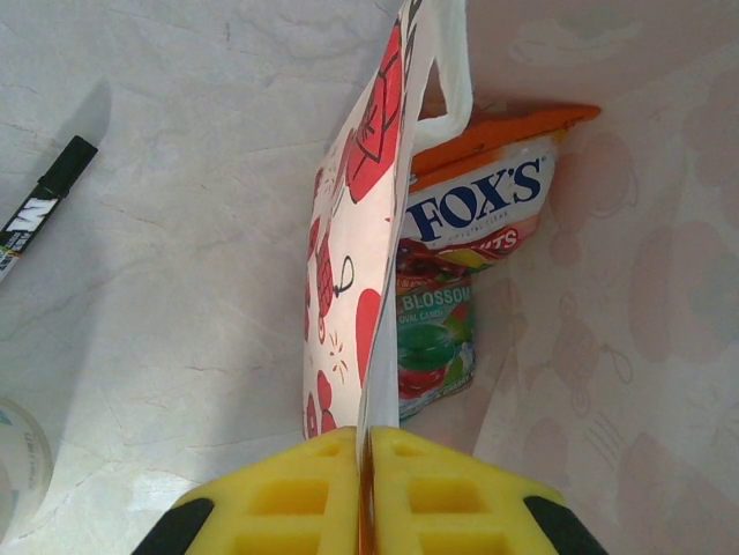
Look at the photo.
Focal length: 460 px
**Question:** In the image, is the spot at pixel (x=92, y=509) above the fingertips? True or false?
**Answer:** false

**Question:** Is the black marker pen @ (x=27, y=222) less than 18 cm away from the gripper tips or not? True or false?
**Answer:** false

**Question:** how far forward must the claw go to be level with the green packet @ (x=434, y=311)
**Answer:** around 19.2 cm

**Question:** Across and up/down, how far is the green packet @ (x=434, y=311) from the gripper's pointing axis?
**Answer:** 4.7 cm right, 7.8 cm down

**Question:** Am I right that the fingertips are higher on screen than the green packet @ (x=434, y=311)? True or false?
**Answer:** false

